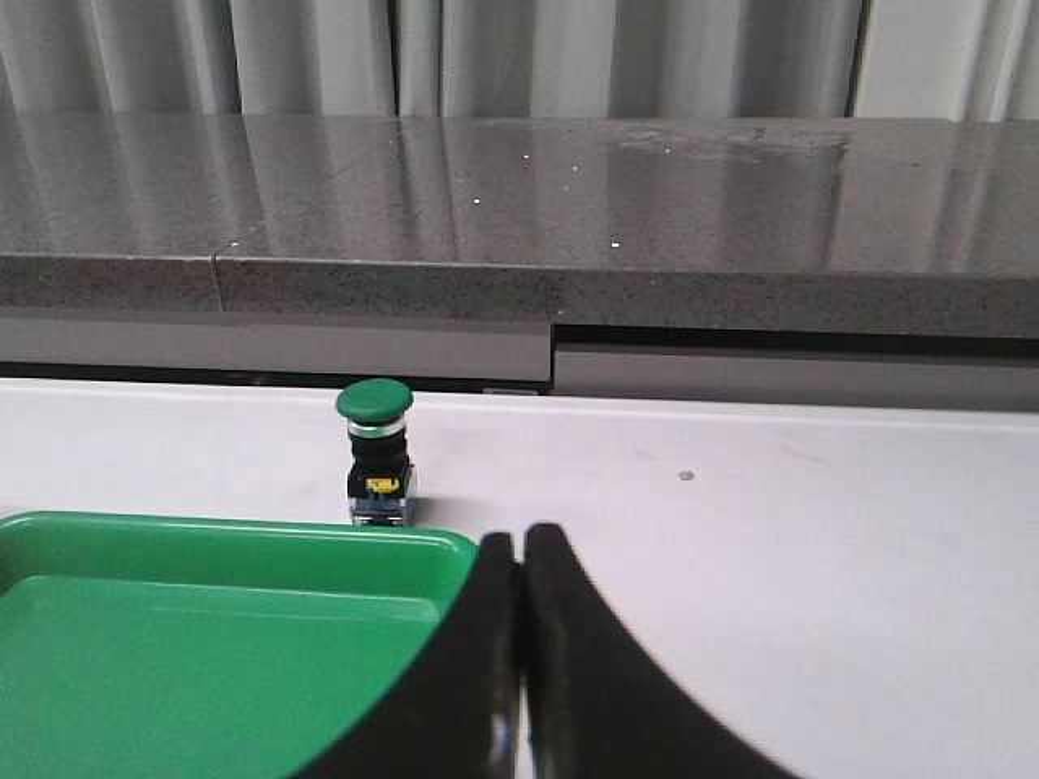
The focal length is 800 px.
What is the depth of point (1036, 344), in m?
0.517
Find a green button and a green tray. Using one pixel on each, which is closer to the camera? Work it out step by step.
Green button: pixel (369, 401), depth: about 39.6 cm
Green tray: pixel (174, 648), depth: about 35.0 cm
Comparison: 35.0 < 39.6
Answer: green tray
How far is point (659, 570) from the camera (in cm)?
39.5
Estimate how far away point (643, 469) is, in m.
0.475
